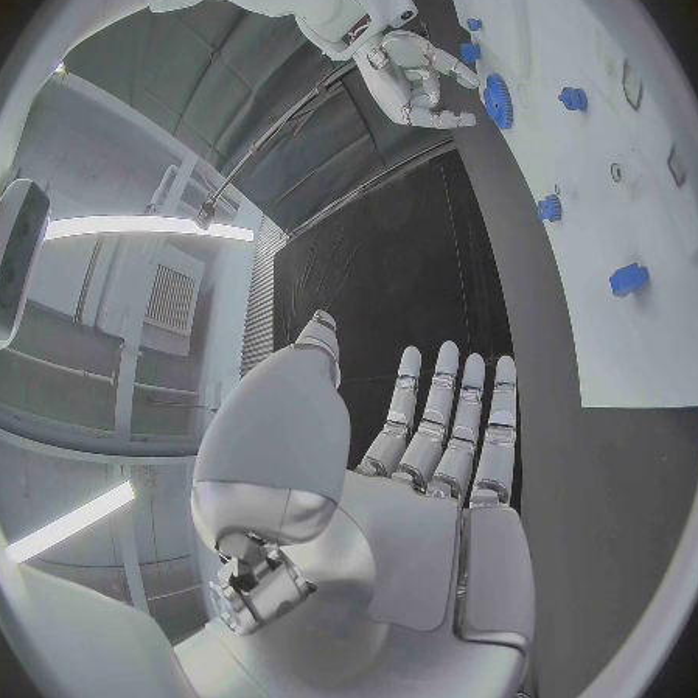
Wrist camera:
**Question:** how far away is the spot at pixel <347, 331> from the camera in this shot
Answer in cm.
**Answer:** 98 cm

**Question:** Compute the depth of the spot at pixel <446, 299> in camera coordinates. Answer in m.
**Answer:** 0.70 m

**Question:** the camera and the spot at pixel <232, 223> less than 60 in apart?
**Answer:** no

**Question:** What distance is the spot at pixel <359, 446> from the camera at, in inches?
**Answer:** 34 in

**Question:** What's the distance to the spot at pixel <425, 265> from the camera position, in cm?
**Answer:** 76 cm

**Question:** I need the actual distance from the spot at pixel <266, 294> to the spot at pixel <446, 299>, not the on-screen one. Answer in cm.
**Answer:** 131 cm

